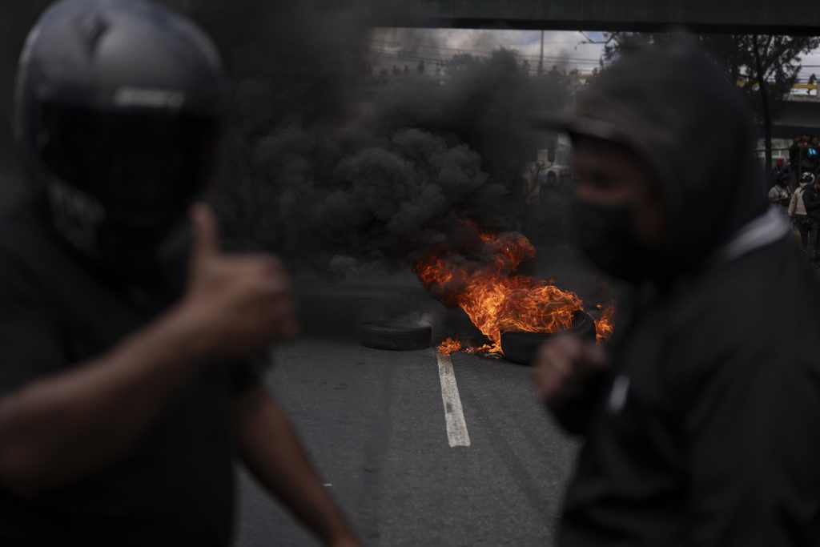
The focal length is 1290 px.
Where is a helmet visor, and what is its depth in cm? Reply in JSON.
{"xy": [130, 155], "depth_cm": 185.9}
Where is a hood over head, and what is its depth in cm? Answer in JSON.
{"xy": [681, 142], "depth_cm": 190.3}
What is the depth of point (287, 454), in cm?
231.2
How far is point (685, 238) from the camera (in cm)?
193.2
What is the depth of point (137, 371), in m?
1.71
